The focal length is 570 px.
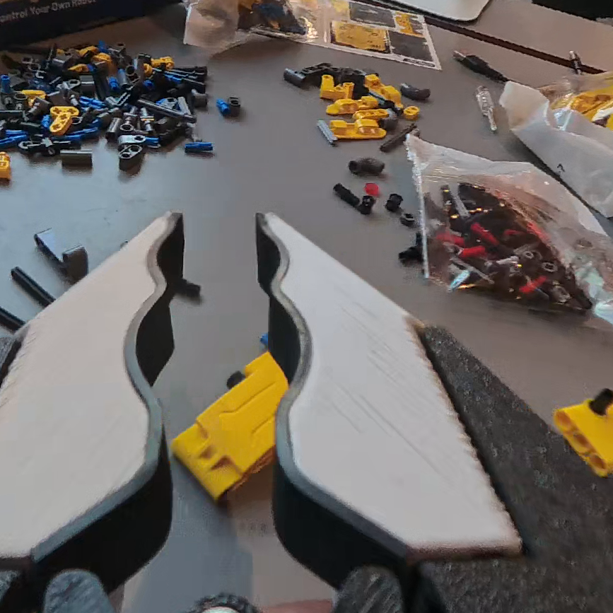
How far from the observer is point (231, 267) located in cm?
25.9

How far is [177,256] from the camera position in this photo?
0.128 m

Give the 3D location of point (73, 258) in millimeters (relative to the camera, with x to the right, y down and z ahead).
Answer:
(-96, -21, 220)

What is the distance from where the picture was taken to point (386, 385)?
0.089m

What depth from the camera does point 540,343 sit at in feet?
0.905

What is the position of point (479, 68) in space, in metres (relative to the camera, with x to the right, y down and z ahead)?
(0.137, -0.200, 0.486)

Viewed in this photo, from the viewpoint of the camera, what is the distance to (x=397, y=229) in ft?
1.019

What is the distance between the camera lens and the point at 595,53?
0.583 metres

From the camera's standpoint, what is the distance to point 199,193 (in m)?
0.291

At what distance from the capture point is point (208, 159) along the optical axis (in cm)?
31.4

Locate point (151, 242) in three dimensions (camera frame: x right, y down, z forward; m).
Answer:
(-0.034, -0.014, 0.117)

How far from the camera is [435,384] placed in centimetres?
9.0
